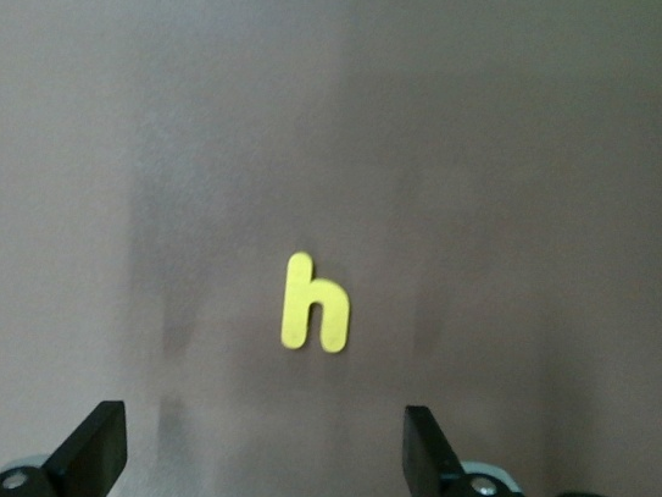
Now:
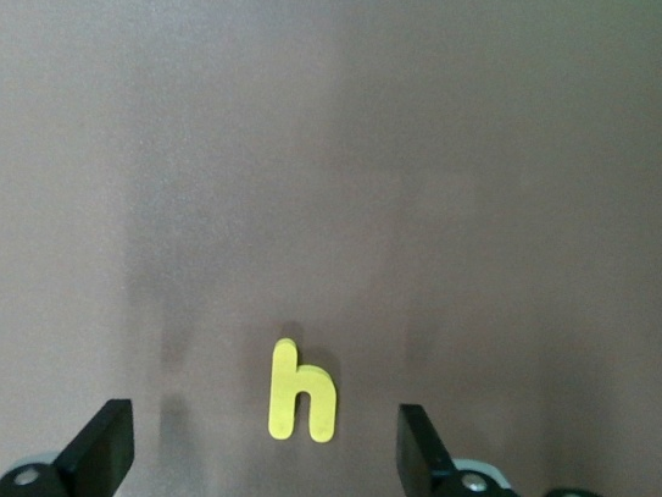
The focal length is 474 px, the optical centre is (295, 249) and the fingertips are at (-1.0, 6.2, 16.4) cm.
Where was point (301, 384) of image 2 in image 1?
[315, 294]
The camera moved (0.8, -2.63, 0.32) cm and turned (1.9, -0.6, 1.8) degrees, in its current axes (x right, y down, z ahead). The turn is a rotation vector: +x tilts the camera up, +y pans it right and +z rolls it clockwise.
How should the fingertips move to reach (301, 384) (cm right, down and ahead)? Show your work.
Same point in image 1: (315, 294)
Lens distortion: small
Corrected for the turn = (315, 294) rotated by (-1.9, 0.6, -1.8) degrees = (322, 309)
Disparity in y = 309 − 384 = -75 px
Pixels from centre = 309 − 249 = 60 px
Depth = (focal length × move down − pixels from centre × move ahead) / disparity = (474 × (-2.63) − 60 × 0.32) / (-75) = (-1246.62 − 19.2) / (-75) = -1265.82 / (-75) = 16.9 cm
Right of the camera = (x − centre x) × depth / focal length = (301 − 295) × 16.9 / 474 = 0.2 cm
Down from the camera = (y − centre y) × depth / focal length = (384 − 249) × 16.9 / 474 = 4.8 cm
Offset = (right, down, depth) − fingertips = (0.2, 4.8, 16.9) − (-1.0, 6.2, 16.4) = (1.2, -1.4, 0.5) cm
Between the fingers? maybe
